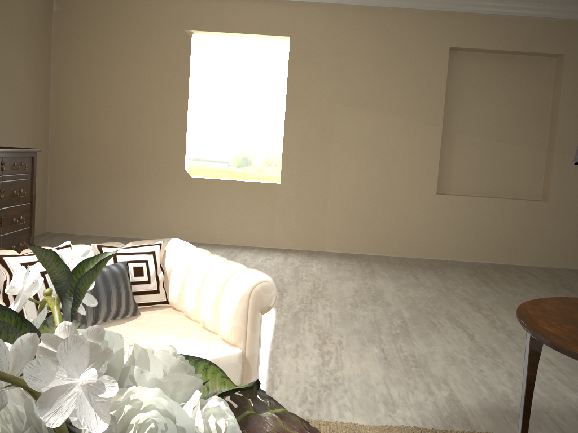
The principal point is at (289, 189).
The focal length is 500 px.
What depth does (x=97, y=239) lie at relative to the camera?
4.53 meters

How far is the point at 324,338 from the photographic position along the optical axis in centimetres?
249

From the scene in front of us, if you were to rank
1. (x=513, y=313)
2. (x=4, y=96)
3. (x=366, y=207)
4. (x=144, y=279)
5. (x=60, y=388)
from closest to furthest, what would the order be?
(x=60, y=388) → (x=144, y=279) → (x=513, y=313) → (x=4, y=96) → (x=366, y=207)

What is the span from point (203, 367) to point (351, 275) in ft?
10.4

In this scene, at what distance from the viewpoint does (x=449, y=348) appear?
2.46 m

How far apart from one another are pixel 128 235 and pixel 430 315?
2.93 meters

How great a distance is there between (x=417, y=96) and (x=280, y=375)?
320 centimetres

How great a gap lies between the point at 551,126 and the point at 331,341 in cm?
340

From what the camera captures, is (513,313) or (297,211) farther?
(297,211)

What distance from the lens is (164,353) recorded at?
0.52 meters

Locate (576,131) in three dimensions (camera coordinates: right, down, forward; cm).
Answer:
(261, -53, 454)

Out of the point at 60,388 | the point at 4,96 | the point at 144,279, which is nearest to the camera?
the point at 60,388

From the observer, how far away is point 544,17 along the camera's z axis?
4.45 meters

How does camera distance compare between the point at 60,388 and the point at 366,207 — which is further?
the point at 366,207

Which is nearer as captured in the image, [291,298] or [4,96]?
[291,298]

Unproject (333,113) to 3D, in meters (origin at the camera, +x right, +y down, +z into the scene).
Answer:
(0.40, -0.70, 4.57)

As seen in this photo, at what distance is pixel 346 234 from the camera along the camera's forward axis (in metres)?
4.65

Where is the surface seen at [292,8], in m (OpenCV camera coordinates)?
(0.03, -1.64, 4.50)

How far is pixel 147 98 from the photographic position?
4585 millimetres

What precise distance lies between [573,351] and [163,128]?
4.02m

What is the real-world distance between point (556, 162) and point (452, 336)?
2.69 metres

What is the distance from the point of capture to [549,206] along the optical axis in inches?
181

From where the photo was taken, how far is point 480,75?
4.66 meters
